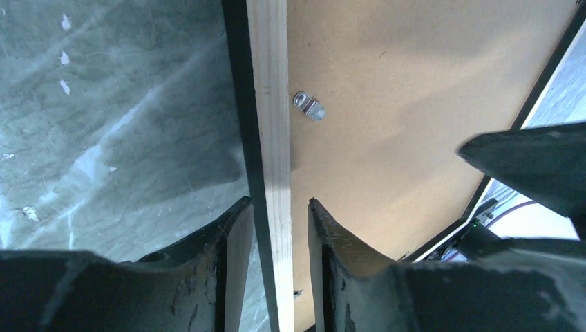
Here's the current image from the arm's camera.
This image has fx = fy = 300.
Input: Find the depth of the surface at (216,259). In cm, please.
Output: 7.7 cm, roughly.
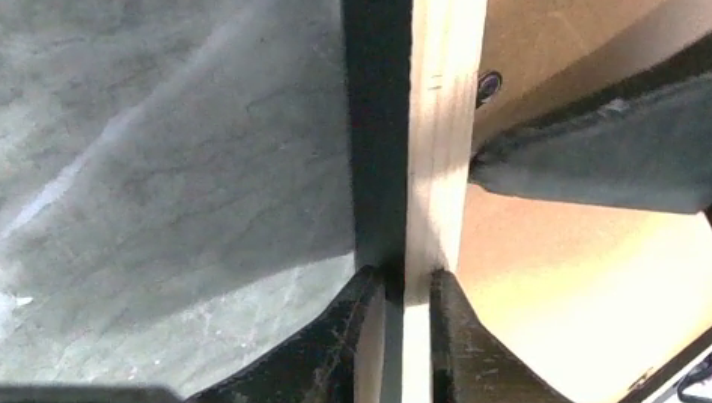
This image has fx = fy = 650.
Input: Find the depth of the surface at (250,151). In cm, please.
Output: 12.3 cm, roughly.
